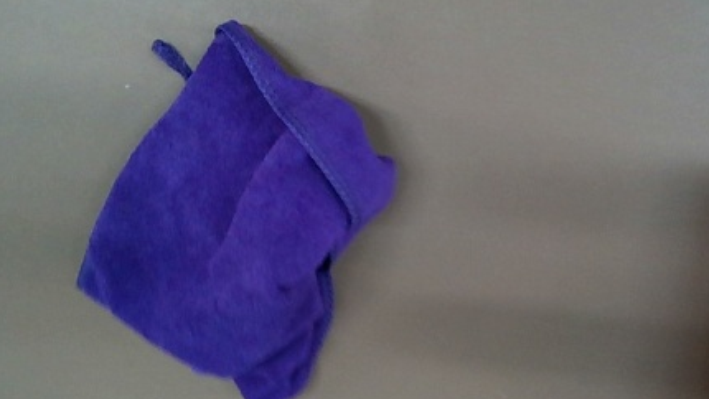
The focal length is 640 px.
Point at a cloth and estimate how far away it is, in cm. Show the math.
Position in the image: (228, 218)
Edge pixels: (169, 351), (292, 78)
Size in the image = √((292 - 169)² + (351 - 78)²) = 299 px
True size ≈ 15.6 cm
Distance from the camera = focal length · true size / size in the image = 640 · 15.6 / 299 = 33.4 cm
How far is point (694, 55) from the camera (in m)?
0.322
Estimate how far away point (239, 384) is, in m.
0.355
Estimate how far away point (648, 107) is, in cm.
32.9
